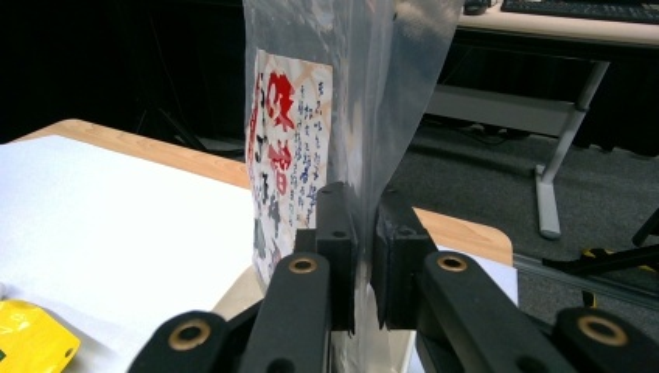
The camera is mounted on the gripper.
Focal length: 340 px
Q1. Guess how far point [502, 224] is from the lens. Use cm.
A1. Approximately 139.4 centimetres.

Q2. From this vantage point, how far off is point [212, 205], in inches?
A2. Approximately 16.7 inches.

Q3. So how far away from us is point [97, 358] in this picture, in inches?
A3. Roughly 10.7 inches.

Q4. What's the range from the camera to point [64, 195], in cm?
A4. It's 43.6 centimetres away.

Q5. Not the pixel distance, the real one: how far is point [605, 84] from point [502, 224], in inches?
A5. Estimated: 37.4 inches.

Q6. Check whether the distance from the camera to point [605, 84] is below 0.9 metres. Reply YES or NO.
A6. NO

